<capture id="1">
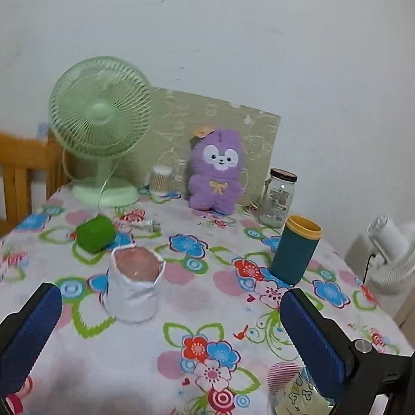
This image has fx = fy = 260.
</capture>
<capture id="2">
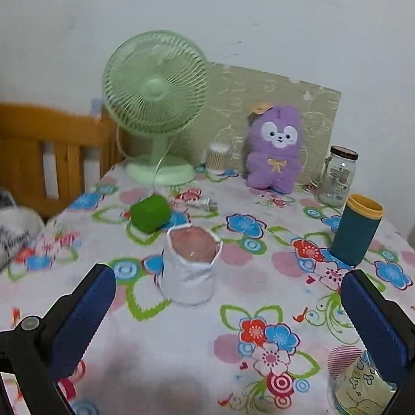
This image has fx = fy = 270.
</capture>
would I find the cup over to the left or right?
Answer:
Right.
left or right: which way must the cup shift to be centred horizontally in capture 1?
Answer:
Left.
